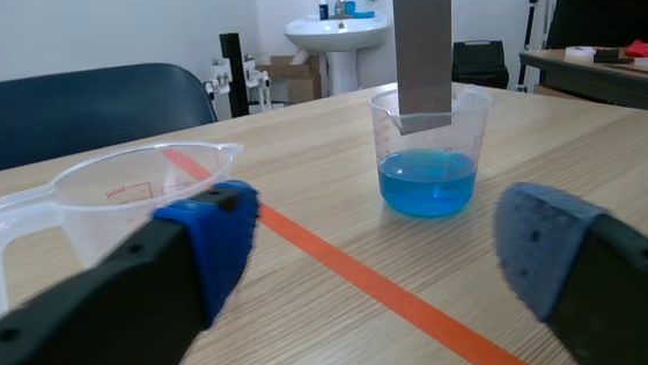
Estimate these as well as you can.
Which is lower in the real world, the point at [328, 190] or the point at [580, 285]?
The point at [328, 190].
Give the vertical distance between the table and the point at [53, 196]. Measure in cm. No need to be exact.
8 cm.
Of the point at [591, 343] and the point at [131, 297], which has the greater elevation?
The point at [131, 297].
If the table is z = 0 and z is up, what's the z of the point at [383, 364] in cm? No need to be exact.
0 cm.
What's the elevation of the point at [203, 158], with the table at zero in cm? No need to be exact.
8 cm.
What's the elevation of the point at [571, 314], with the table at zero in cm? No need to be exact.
10 cm.
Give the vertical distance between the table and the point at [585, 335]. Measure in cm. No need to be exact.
10 cm.
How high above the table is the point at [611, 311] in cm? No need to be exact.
11 cm.
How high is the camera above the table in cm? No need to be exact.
17 cm.
